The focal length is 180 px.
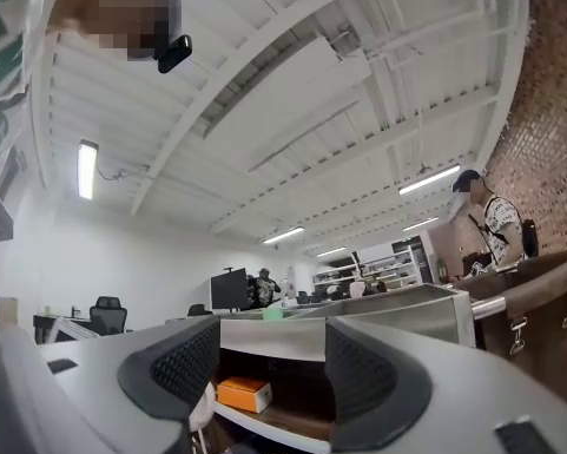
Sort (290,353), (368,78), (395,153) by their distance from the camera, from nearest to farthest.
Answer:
1. (290,353)
2. (368,78)
3. (395,153)

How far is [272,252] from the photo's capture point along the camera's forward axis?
5554 mm

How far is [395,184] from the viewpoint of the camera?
353.2 cm

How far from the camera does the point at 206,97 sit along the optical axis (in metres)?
1.291

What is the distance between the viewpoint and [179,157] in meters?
2.016

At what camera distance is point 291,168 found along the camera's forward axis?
2640mm

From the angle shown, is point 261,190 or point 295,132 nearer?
point 295,132

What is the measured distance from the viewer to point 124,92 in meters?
1.066

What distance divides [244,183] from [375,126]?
209.6 centimetres

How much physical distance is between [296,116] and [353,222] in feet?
13.181

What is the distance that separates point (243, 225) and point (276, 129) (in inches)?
116.52

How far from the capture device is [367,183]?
3.373 metres

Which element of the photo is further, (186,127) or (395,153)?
(395,153)

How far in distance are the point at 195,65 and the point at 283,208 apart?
117.16 inches

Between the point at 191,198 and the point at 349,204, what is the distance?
339.6 centimetres

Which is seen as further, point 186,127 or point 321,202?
point 321,202

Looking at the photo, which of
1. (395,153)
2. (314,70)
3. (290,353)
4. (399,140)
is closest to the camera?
(290,353)

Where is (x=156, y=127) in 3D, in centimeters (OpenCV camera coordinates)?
(-139.8, -110.9, 154.8)

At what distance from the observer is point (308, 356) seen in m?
0.274

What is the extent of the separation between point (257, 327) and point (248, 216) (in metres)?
3.280

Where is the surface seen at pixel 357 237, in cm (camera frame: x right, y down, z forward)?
(221.6, 31.7, 514.8)

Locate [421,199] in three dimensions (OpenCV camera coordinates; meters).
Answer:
(3.824, -0.736, 4.288)

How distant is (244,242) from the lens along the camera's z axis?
4847mm
